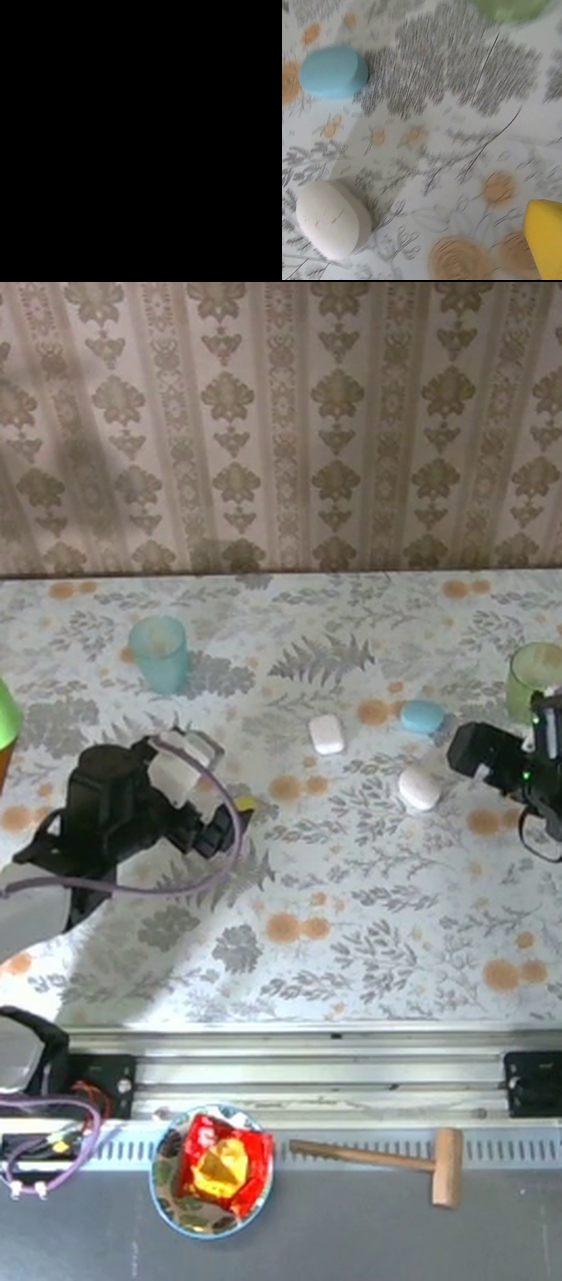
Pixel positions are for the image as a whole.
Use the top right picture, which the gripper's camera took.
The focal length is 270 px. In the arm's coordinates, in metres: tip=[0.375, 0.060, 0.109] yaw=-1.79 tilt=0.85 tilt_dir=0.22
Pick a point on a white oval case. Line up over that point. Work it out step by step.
White oval case: at (333, 219)
Spot straight below the gripper: (455, 206)
Gap right in the image ≈ -0.076 m
Gap up in the image ≈ -0.008 m
Image right, in the arm's axes = (cos(yaw), sin(yaw)) = (cos(-1.79), sin(-1.79)) = (-0.217, -0.976)
Image up, in the arm's axes = (-sin(yaw), cos(yaw)) = (0.976, -0.217)
Move = gap right * image right + gap up * image up = -0.076 * (-0.217, -0.976) + (-0.008) * (0.976, -0.217) = (0.009, 0.076) m
Goal = tip + move = (0.375, 0.060) + (0.009, 0.076) = (0.384, 0.136) m
Length of the move = sqrt(0.009^2 + 0.076^2) = 0.077 m
Lined up to begin with (within 0.02 m)? 0.077 >= 0.02, so no
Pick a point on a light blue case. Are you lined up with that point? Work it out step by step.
Light blue case: at (333, 71)
Spot straight below the gripper: (455, 206)
Gap right in the image ≈ -0.080 m
Gap up in the image ≈ 0.103 m
Image right, in the arm's axes = (cos(yaw), sin(yaw)) = (cos(-1.79), sin(-1.79)) = (-0.217, -0.976)
Image up, in the arm's axes = (-sin(yaw), cos(yaw)) = (0.976, -0.217)
Move = gap right * image right + gap up * image up = -0.080 * (-0.217, -0.976) + 0.103 * (0.976, -0.217) = (0.118, 0.056) m
Goal = tip + move = (0.375, 0.060) + (0.118, 0.056) = (0.493, 0.116) m
Length of the move = sqrt(0.118^2 + 0.056^2) = 0.131 m
Lined up (within 0.02 m)? 0.131 >= 0.02, so no
